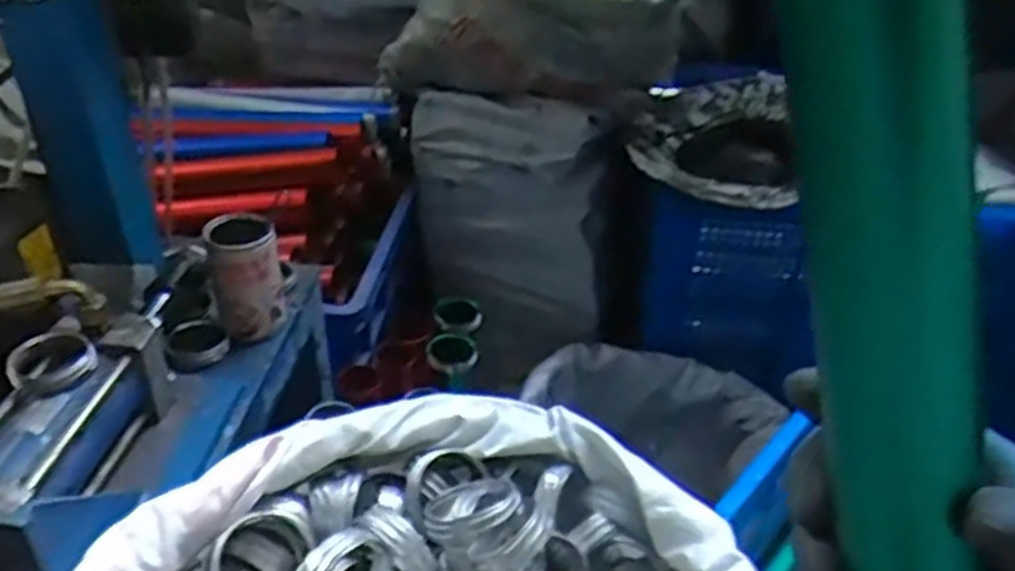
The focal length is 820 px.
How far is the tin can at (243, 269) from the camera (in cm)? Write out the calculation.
Endpoints: (235, 213), (258, 341)
Real span ≈ 12.6 cm
Span in the image = sqrt((258 - 235)^2 + (341 - 213)^2) = 130 px
Distance from the camera = focal length * real span / span in the image = 820 * 12.6 / 130 = 79.5 cm
